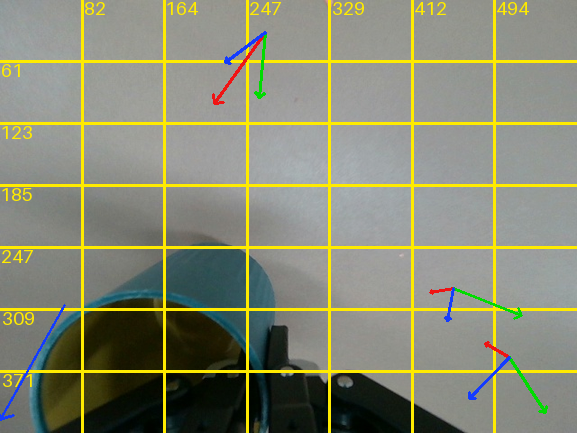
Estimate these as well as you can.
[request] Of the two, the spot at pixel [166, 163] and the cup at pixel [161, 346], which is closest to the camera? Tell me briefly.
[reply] The cup at pixel [161, 346], I think.
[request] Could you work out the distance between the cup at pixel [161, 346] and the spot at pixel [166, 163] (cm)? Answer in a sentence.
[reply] The distance is about 12.1 centimetres.
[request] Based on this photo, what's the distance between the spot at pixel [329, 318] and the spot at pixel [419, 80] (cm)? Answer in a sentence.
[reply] I'd say 18.7 centimetres.
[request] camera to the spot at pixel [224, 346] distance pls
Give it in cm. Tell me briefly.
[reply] 20.8 centimetres.
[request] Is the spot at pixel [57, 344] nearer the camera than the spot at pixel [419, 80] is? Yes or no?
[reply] Yes.
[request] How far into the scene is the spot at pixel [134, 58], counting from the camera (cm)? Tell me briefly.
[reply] Estimated at 23.6 centimetres.
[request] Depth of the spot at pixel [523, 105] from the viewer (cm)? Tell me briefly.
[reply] Somewhere near 26.0 centimetres.
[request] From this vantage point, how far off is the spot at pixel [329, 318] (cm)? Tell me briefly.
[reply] Somewhere near 25.8 centimetres.
